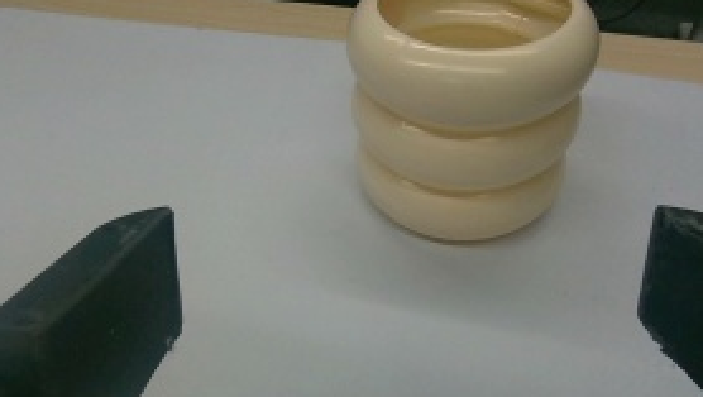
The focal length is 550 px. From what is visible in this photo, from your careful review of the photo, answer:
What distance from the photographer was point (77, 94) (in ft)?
1.224

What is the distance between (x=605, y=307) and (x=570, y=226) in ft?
0.151

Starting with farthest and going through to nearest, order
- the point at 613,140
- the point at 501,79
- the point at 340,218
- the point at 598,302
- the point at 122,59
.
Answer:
the point at 122,59, the point at 613,140, the point at 340,218, the point at 598,302, the point at 501,79

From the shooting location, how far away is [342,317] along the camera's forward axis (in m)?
0.235

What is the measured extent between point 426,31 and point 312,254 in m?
0.122

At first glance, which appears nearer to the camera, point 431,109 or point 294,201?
point 431,109

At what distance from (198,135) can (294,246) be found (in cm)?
11.2

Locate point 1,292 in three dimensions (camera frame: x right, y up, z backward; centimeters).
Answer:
(-16.3, -4.4, -25.6)

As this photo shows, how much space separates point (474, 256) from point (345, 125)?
4.76 inches

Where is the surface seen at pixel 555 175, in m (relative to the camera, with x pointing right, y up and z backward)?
(0.091, 0.010, -0.244)

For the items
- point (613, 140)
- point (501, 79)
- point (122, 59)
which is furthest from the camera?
point (122, 59)

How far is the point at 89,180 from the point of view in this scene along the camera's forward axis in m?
0.309

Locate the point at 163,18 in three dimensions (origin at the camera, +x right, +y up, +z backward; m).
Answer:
(-0.166, 0.159, -0.487)

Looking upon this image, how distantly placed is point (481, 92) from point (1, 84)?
354 millimetres

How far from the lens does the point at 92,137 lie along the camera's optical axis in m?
0.337

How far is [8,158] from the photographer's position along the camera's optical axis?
32.9 cm

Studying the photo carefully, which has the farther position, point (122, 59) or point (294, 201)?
point (122, 59)

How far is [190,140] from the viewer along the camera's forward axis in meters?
0.329

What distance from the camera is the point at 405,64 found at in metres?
0.201

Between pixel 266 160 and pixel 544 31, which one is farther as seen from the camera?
pixel 266 160

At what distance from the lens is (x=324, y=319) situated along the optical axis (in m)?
0.235

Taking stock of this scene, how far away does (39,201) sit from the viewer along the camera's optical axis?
29.9 cm

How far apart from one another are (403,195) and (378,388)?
8.2cm
